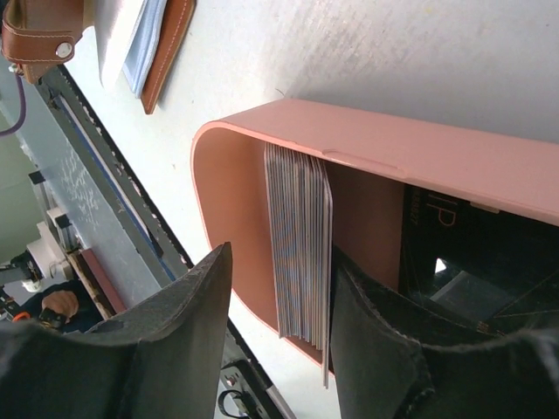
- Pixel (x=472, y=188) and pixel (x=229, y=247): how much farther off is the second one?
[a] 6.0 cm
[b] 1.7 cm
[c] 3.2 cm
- [a] 6.0 cm
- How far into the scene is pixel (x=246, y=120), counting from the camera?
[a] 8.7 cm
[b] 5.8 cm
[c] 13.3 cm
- [c] 13.3 cm
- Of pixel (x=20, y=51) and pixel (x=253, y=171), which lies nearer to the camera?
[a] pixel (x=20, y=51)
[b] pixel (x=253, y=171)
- [b] pixel (x=253, y=171)
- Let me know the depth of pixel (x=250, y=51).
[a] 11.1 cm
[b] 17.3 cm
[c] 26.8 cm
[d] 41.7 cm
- [b] 17.3 cm
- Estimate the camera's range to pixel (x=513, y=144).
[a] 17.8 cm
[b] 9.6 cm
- [b] 9.6 cm
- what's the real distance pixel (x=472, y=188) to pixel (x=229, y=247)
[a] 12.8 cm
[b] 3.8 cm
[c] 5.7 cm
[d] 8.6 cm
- [d] 8.6 cm
